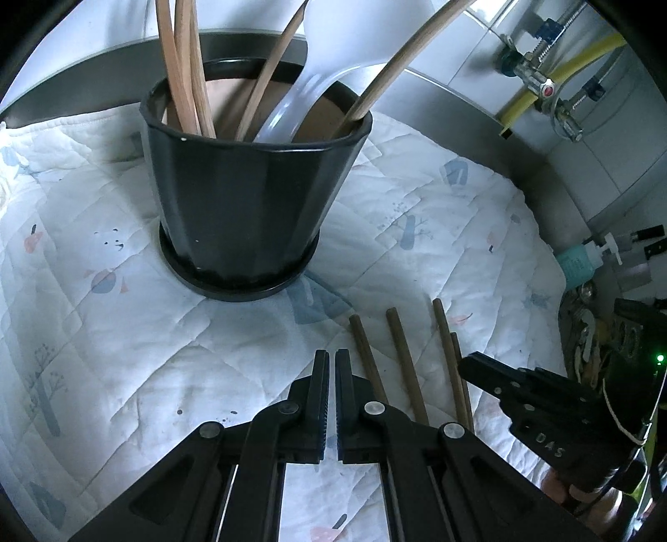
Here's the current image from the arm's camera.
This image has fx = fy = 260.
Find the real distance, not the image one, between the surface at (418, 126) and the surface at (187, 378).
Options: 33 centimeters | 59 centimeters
33 centimeters
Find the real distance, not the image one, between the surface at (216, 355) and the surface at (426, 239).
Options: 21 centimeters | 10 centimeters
21 centimeters
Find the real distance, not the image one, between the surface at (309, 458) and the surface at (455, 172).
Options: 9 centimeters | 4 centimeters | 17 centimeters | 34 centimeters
34 centimeters
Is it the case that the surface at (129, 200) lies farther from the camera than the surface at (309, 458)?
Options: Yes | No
Yes
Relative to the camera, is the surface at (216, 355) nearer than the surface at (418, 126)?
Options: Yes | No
Yes
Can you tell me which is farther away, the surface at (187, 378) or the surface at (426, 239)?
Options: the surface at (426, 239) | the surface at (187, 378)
the surface at (426, 239)
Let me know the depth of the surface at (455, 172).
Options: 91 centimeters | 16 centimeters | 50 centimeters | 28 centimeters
28 centimeters
